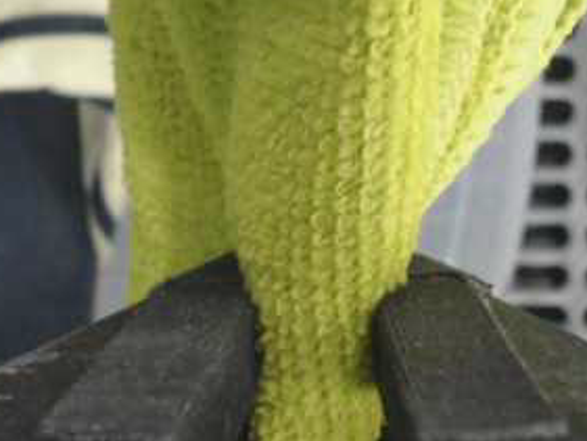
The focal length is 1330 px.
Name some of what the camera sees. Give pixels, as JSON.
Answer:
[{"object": "cloth", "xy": [333, 28]}]

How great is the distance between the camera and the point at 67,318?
33.8 centimetres

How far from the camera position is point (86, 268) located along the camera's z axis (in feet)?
1.113

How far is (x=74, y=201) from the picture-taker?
337 millimetres

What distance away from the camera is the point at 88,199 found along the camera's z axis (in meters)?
0.340
